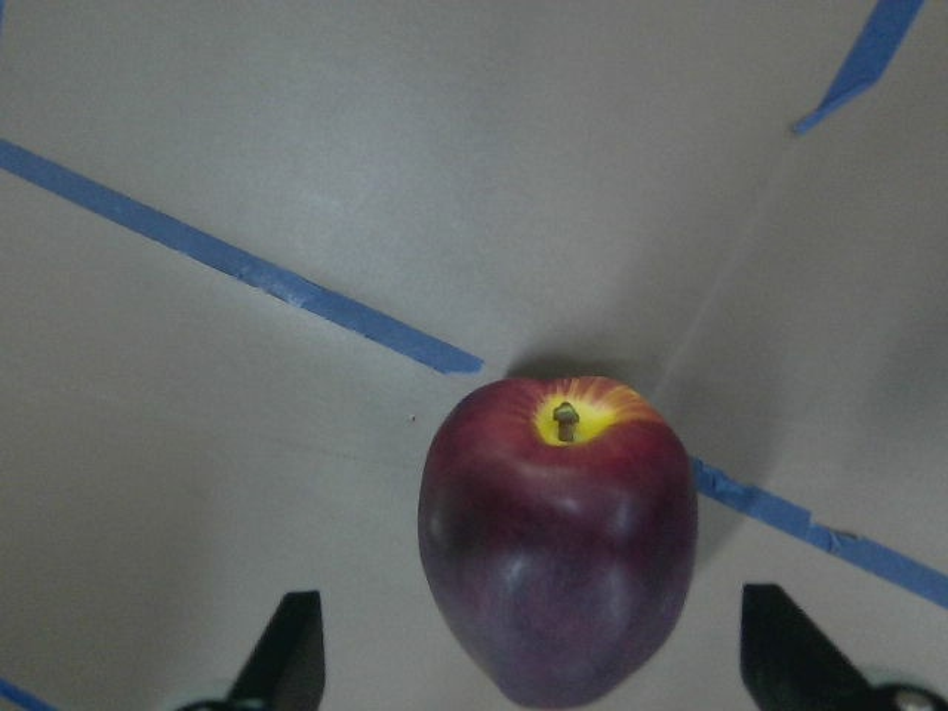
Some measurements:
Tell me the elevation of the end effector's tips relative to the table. The drop is 6.6 cm.
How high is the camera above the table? It's 20.1 cm up.
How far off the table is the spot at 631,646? It's 6.3 cm up.
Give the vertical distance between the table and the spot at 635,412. Its height is 2.9 cm.
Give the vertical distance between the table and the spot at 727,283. It's 0.0 cm up.
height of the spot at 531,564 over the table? It's 6.6 cm up.
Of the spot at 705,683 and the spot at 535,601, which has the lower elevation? It's the spot at 705,683.
